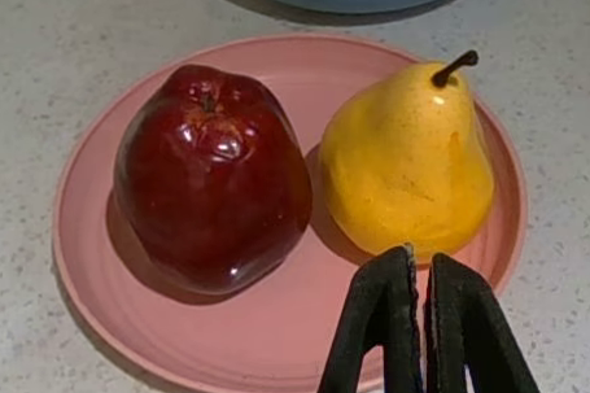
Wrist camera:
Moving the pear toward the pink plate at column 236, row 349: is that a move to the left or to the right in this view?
left
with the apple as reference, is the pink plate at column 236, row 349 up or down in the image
down
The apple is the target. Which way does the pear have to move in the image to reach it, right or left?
left
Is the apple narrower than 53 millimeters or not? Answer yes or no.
No.
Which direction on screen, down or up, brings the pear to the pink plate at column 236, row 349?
down
